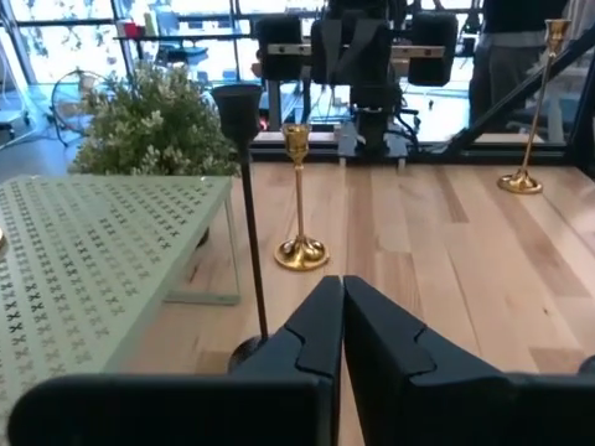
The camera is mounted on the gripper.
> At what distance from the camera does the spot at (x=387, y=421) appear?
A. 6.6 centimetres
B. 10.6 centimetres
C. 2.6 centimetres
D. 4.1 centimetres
A
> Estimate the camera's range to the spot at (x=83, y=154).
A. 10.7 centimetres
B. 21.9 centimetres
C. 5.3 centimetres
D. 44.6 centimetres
D
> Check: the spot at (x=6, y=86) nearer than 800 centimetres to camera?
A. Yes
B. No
A
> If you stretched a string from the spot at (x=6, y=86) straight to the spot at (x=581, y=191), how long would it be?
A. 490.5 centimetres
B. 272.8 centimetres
A
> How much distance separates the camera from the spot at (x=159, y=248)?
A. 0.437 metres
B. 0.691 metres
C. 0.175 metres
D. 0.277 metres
D
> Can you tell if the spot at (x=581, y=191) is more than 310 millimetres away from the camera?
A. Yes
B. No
A
